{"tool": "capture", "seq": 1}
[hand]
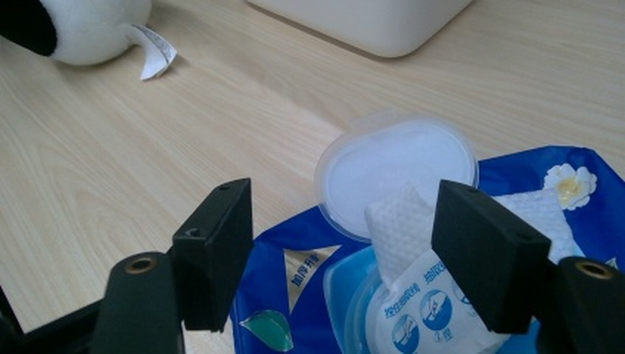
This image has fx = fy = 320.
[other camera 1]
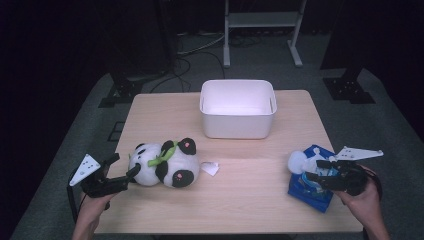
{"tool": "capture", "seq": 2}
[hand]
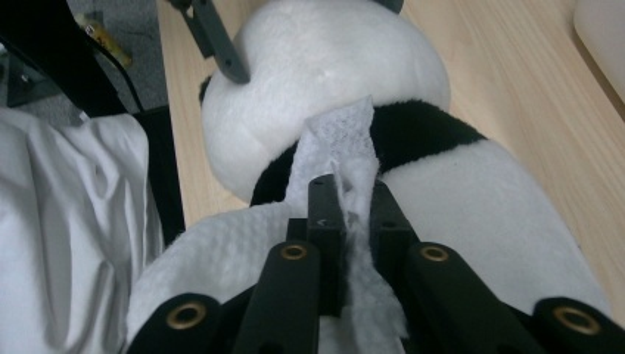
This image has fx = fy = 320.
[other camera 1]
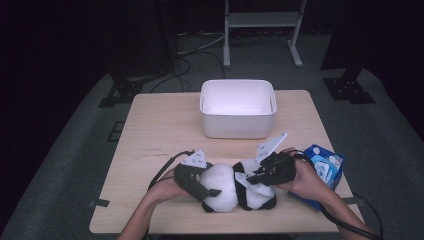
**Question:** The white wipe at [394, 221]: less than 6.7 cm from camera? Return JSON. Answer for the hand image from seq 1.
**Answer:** {"answer": false}

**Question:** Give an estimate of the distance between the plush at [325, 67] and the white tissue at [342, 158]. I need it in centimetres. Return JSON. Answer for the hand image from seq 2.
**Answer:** {"answer_cm": 5.9}

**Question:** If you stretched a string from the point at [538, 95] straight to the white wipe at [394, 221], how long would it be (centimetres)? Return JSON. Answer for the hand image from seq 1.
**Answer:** {"answer_cm": 19.6}

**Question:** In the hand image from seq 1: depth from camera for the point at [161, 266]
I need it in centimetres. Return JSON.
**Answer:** {"answer_cm": 6.6}

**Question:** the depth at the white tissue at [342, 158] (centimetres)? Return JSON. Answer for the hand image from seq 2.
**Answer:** {"answer_cm": 10.5}

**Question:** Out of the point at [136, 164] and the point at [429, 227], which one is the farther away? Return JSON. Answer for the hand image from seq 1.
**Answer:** {"answer": "point at [136, 164]"}

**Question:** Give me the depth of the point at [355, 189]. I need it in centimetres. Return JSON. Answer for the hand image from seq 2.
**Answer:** {"answer_cm": 9.2}

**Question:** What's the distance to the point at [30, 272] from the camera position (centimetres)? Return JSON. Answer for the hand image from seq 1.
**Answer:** {"answer_cm": 21.8}

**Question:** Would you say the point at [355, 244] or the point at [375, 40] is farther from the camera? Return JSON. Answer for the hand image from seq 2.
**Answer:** {"answer": "point at [375, 40]"}

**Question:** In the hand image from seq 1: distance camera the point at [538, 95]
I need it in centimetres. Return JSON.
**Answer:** {"answer_cm": 24.9}

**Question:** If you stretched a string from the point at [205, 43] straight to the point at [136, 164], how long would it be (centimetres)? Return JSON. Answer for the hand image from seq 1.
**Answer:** {"answer_cm": 16.5}

